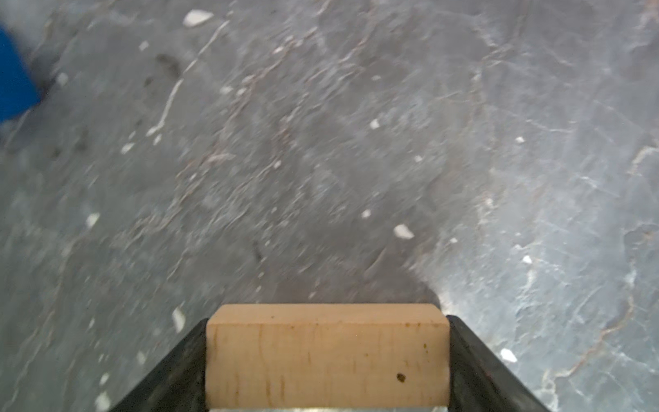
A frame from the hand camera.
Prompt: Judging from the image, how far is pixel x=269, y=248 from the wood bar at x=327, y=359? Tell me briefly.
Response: Measured in 3D, the distance from pixel x=269, y=248 to the wood bar at x=327, y=359 is 3.8 cm.

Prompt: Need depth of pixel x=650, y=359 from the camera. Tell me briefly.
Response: From where the picture was taken, pixel x=650, y=359 is about 10.6 cm away.

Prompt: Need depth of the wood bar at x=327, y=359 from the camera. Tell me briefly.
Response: Looking through the camera, the wood bar at x=327, y=359 is about 8.3 cm away.

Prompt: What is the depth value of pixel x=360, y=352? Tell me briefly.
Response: Seen from the camera, pixel x=360, y=352 lies at a depth of 8.3 cm.

